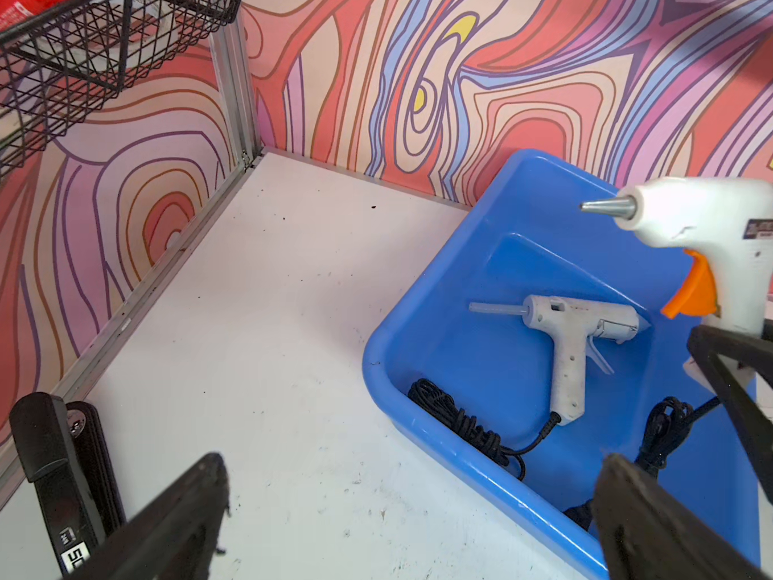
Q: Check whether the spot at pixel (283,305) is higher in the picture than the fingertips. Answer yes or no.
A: Yes.
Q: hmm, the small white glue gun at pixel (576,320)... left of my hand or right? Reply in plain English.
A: My answer: right.
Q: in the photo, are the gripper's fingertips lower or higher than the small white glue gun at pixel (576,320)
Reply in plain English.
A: In the photo, the gripper's fingertips appear lower than the small white glue gun at pixel (576,320).
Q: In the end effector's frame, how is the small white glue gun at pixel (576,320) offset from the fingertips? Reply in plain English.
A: Go 20.6 cm right, 18.9 cm down and 32.6 cm forward.
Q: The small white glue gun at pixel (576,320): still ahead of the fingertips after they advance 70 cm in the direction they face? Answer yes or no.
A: No
